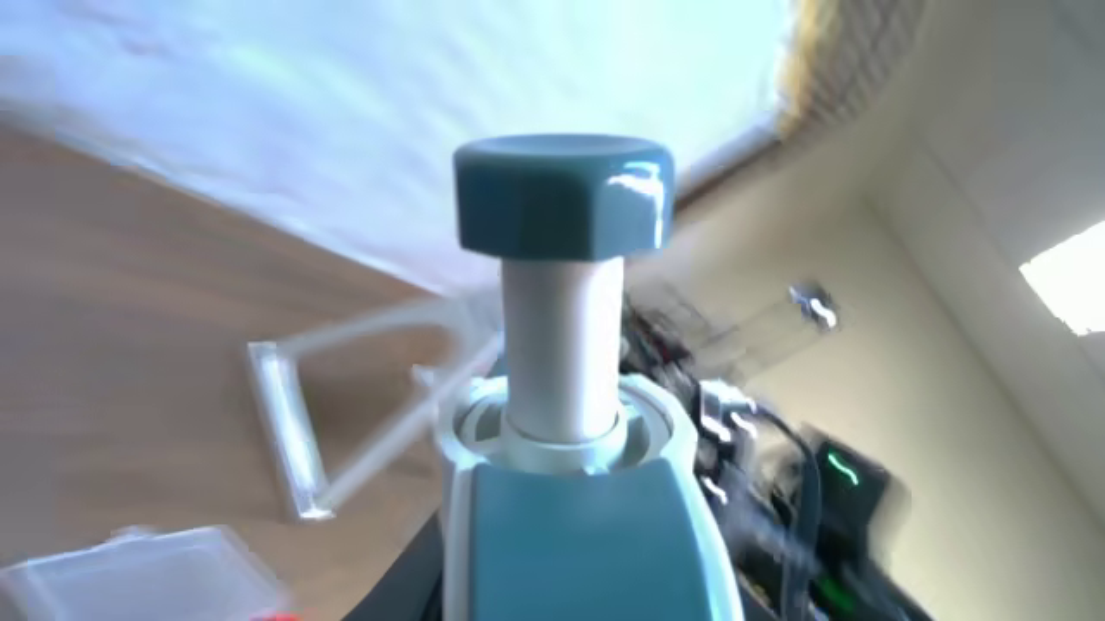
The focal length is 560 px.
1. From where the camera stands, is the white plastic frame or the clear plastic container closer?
clear plastic container
